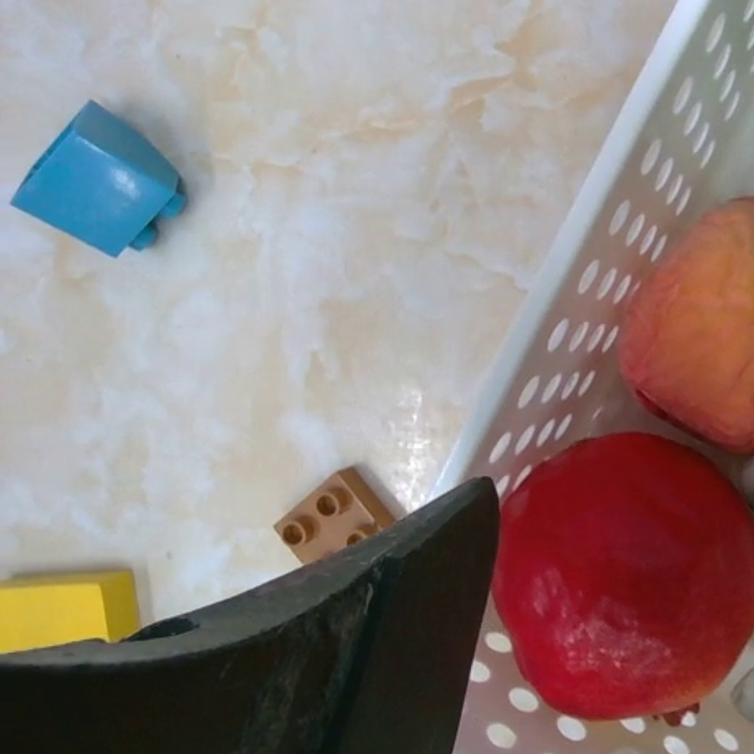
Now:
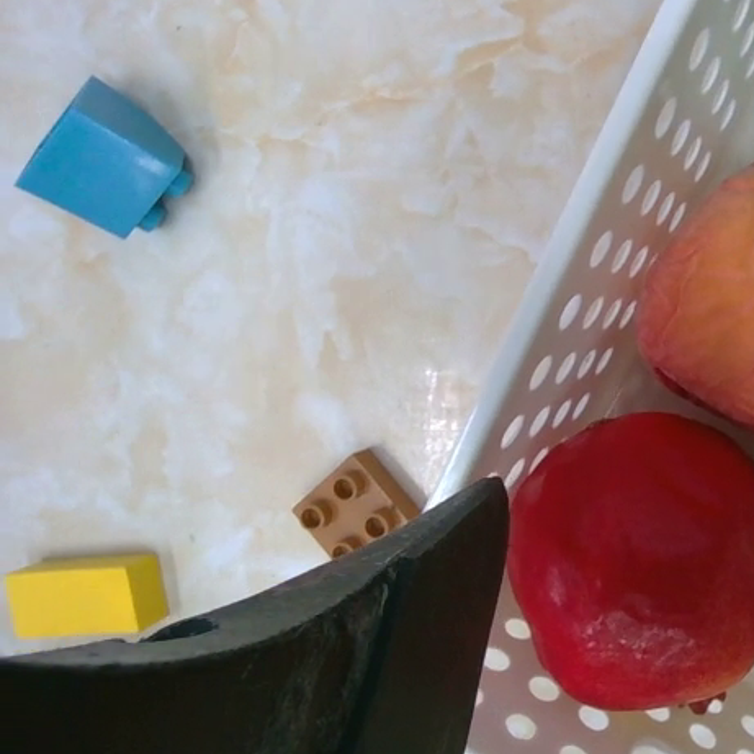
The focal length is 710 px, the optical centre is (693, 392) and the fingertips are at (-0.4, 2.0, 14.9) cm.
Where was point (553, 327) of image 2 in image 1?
[542, 349]
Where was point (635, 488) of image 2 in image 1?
[616, 503]
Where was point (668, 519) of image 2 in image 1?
[647, 532]
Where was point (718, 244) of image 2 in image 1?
[698, 274]
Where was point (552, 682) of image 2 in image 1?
[531, 693]
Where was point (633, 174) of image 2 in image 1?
[621, 206]
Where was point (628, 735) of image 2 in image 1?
[605, 745]
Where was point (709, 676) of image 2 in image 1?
[684, 684]
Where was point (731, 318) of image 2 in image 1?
[710, 343]
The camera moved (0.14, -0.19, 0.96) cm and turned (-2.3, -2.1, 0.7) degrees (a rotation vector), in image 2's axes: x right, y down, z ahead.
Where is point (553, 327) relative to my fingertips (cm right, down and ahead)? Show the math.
Same point in image 1: (542, 349)
Lens distortion: small
Without the rotation = (542, 349) rotated by (2.3, 2.1, -0.7) degrees = (568, 322)
Disparity in x = 568 - 553 = 15 px
Pixels from centre = 568 - 693 = -125 px
Depth = (focal length * move right - pixels from centre * move ahead) / disparity = (710 * 0.14 - (-125) * 0.96) / 15 = (99.4 - (-120)) / 15 = 219.4 / 15 = 14.6 cm
Right of the camera = (x - centre x) * depth / focal length = (553 - 693) * 14.6 / 710 = -2.9 cm
Down from the camera = (y - centre y) * depth / focal length = (327 - 392) * 14.6 / 710 = -1.3 cm
Offset = (right, down, depth) - fingertips = (-2.9, -1.3, 14.6) - (-0.4, 2.0, 14.9) = (-2.5, -3.3, -0.3) cm
Between the fingers? no
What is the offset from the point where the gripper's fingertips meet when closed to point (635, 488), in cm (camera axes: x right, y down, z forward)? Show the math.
Same point in image 1: (616, 503)
Lens distortion: small
Without the rotation = (616, 503) rotated by (2.3, 2.1, -0.7) degrees = (644, 474)
Disparity in y = 474 - 488 = -14 px
Pixels from centre = 474 - 392 = 82 px
Depth = (focal length * move down - pixels from centre * move ahead) / disparity = (710 * (-0.19) - 82 * 0.96) / (-14) = (-134.9 - 78.72) / (-14) = -213.62 / (-14) = 15.3 cm
Right of the camera = (x - centre x) * depth / focal length = (635 - 693) * 15.3 / 710 = -1.2 cm
Down from the camera = (y - centre y) * depth / focal length = (488 - 392) * 15.3 / 710 = 2.1 cm
Offset = (right, down, depth) - fingertips = (-1.2, 2.1, 15.3) - (-0.4, 2.0, 14.9) = (-0.8, 0.1, 0.4) cm
Between the fingers? yes
